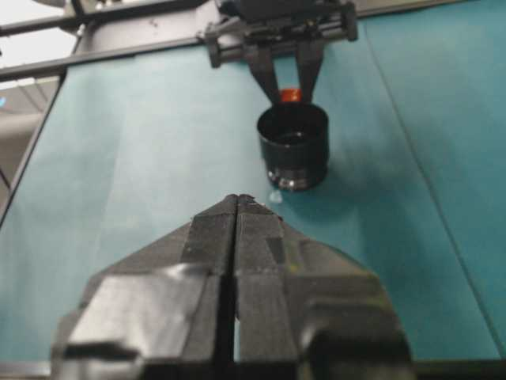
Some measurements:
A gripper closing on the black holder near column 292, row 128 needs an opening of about 6.4cm.
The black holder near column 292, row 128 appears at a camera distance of 50.8cm.
